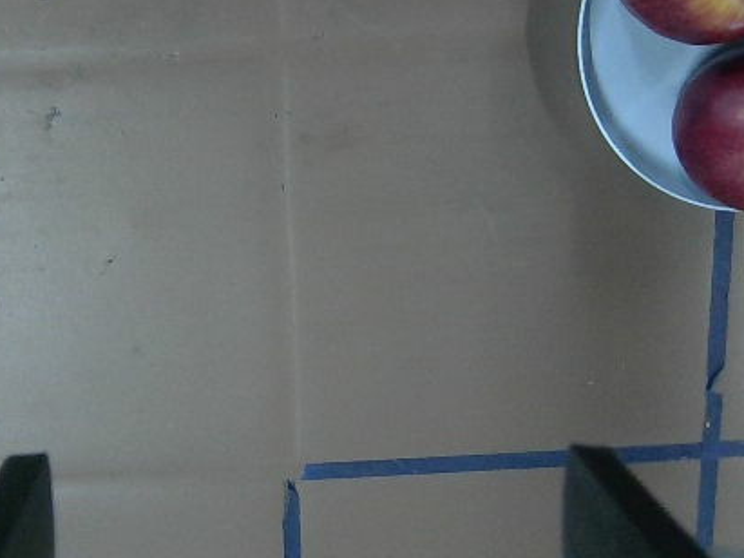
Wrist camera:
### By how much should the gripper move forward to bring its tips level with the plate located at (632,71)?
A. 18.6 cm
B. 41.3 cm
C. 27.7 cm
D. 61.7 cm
C

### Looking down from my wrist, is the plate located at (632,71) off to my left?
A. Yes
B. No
B

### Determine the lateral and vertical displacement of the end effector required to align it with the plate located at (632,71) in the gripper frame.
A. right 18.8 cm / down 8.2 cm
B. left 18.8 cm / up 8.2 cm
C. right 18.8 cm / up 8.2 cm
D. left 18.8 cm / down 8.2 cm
C

